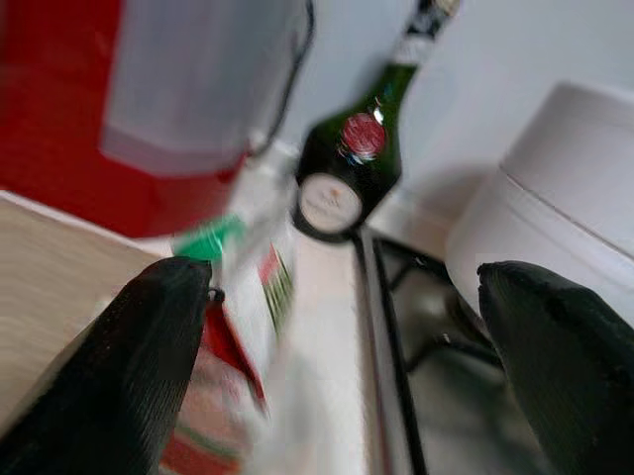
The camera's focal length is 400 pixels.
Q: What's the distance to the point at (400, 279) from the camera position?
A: The camera is 39.2 centimetres from the point at (400, 279).
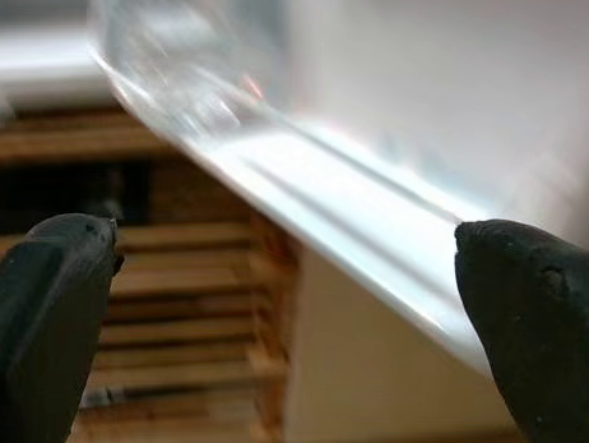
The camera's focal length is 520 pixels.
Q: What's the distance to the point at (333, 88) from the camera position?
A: The camera is 29.2 centimetres from the point at (333, 88).
